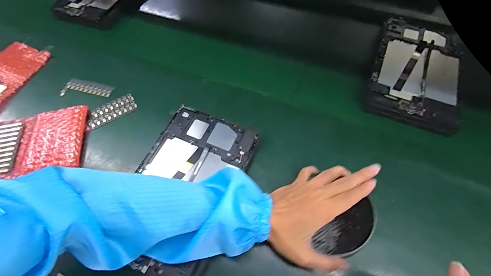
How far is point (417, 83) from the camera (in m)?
0.439
